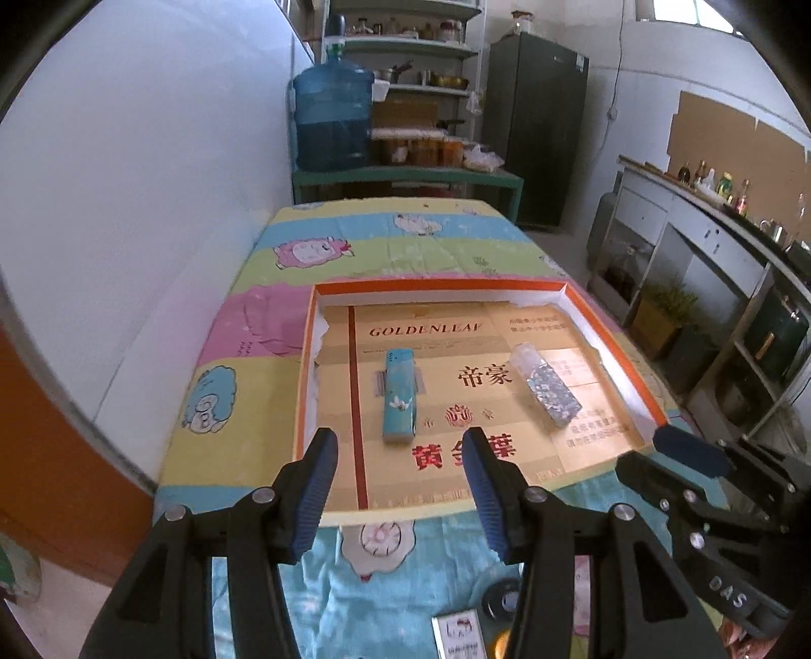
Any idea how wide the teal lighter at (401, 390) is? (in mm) About 23 mm.
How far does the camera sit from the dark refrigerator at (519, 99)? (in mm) About 1341 mm.
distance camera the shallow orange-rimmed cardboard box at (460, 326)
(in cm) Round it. About 32 cm.
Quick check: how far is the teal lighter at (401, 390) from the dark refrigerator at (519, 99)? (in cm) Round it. About 210 cm.
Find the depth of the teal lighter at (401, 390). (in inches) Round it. About 9 in.
